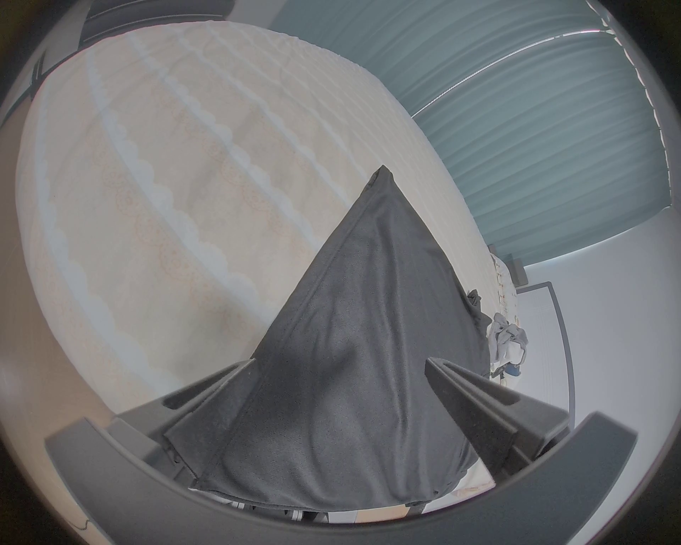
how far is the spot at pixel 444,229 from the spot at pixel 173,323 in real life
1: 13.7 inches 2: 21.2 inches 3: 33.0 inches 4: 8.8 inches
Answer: 2: 21.2 inches
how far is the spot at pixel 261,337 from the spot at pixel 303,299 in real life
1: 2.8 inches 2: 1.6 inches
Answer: 2: 1.6 inches
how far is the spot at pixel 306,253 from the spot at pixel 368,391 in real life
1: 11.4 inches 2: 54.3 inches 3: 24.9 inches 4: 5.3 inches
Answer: 4: 5.3 inches
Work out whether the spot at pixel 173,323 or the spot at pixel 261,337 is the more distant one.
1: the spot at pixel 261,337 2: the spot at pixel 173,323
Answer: 1: the spot at pixel 261,337
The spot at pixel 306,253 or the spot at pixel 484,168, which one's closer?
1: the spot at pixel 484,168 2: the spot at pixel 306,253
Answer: 2: the spot at pixel 306,253
